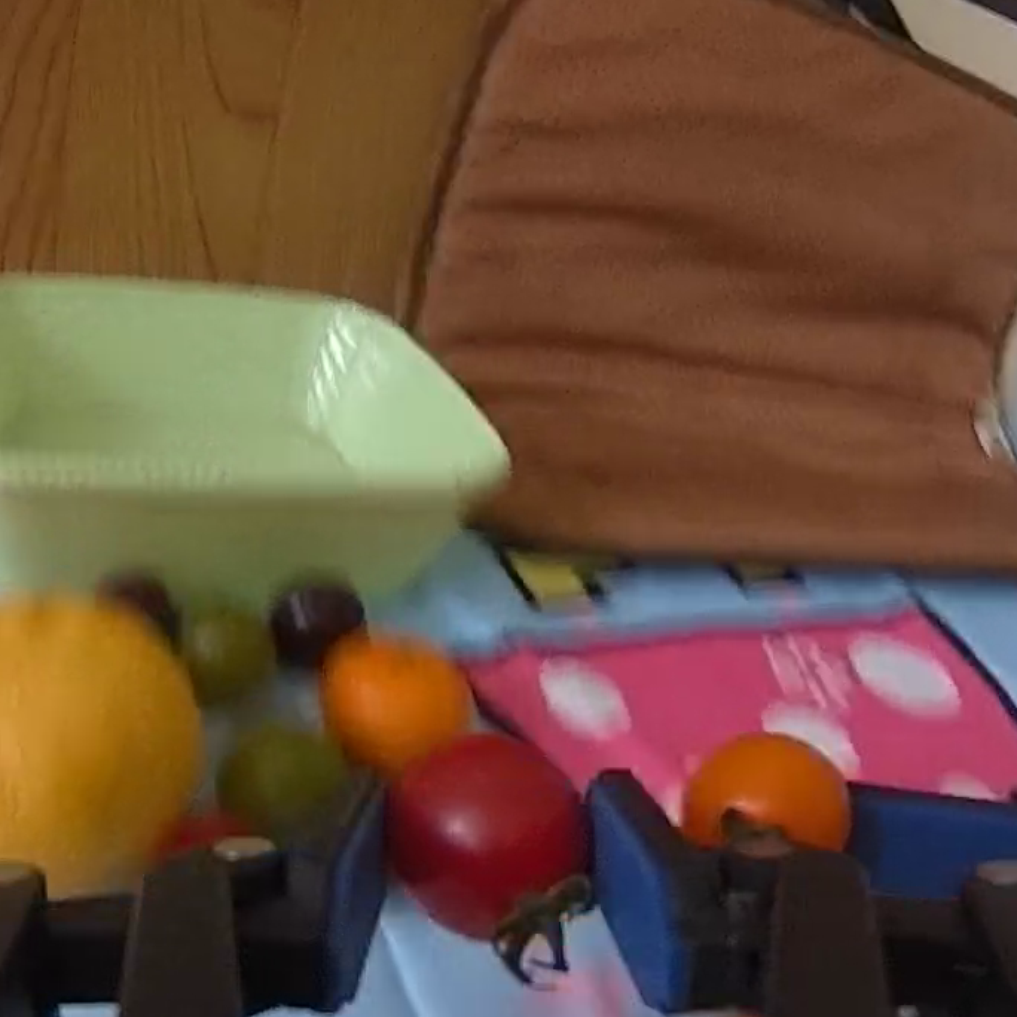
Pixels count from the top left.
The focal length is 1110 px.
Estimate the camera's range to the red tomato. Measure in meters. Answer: About 0.142 m
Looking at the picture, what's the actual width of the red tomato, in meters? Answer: About 0.027 m
